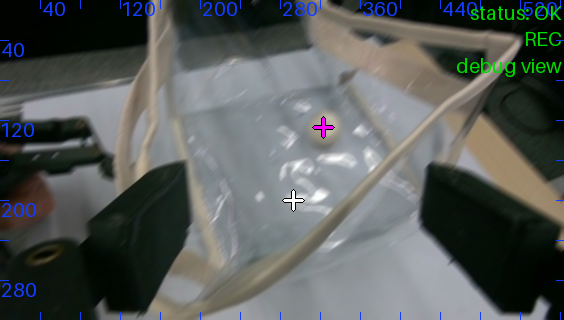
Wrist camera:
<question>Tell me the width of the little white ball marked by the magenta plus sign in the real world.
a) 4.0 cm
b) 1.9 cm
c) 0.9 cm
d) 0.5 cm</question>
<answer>a</answer>
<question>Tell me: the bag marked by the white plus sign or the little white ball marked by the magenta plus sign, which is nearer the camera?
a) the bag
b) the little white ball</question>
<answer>a</answer>
